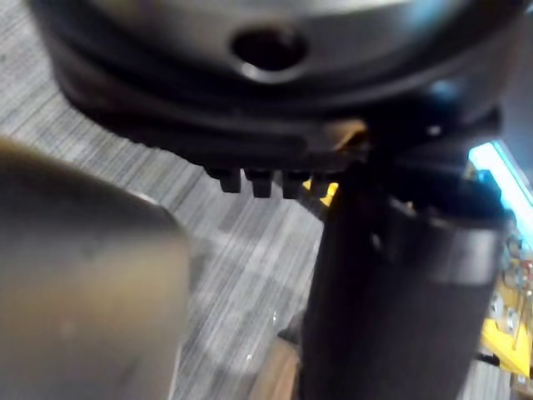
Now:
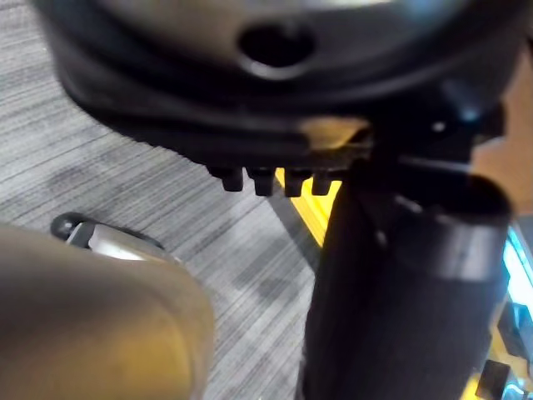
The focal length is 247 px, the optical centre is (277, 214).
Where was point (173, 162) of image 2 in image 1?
hidden
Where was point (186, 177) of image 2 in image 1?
hidden
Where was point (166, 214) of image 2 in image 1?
[136, 183]
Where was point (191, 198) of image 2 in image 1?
[154, 160]
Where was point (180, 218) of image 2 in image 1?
[151, 183]
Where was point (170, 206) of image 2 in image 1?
[136, 174]
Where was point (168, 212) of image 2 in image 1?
[137, 181]
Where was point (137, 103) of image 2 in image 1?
on the gripper
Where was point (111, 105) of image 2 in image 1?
on the gripper
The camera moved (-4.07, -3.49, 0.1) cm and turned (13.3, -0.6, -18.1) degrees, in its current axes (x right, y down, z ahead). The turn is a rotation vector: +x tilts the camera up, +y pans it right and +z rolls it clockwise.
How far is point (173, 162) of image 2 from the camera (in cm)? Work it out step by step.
Match in image 1: hidden, so can't triangulate
Estimated depth ≈ 59.5 cm
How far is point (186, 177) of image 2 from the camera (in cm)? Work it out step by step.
Match in image 1: hidden, so can't triangulate
Estimated depth ≈ 60.9 cm
